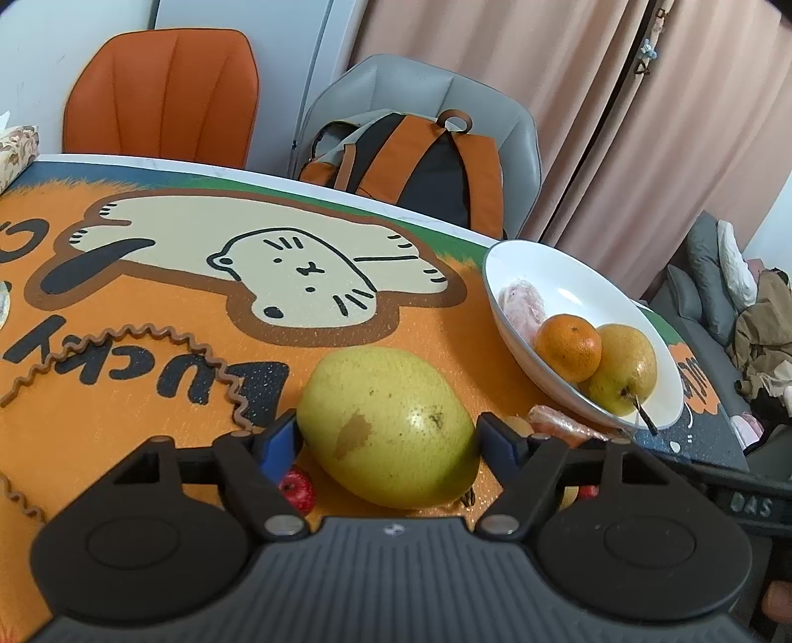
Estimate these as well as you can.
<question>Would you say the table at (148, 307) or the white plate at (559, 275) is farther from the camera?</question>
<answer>the white plate</answer>
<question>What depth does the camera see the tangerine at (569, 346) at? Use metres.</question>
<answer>0.192 metres</answer>
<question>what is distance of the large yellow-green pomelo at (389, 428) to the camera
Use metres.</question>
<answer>0.114 metres</answer>
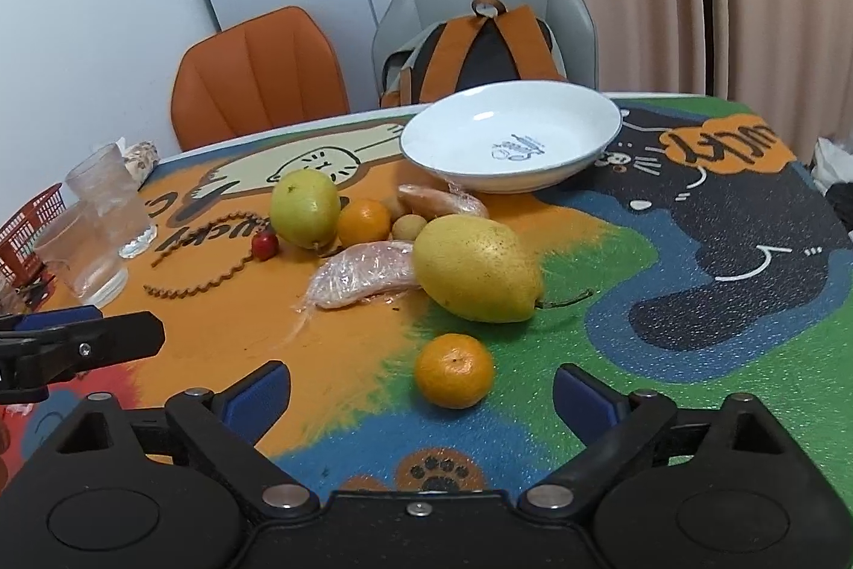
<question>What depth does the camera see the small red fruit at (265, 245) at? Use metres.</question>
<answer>0.370 metres</answer>
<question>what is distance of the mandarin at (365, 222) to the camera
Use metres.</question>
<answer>0.327 metres</answer>
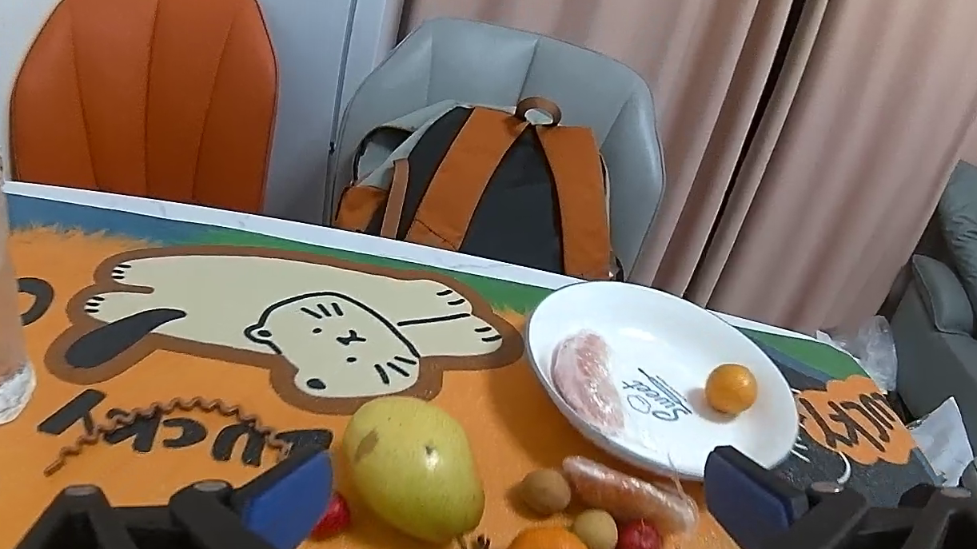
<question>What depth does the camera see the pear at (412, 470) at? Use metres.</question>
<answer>0.258 metres</answer>
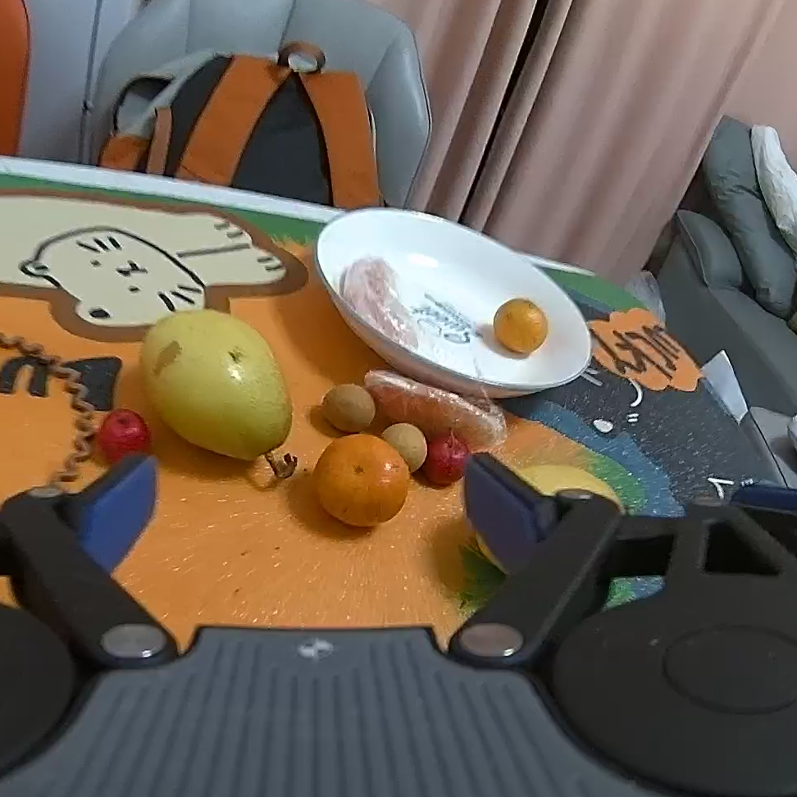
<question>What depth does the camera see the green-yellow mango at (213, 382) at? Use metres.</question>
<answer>0.257 metres</answer>
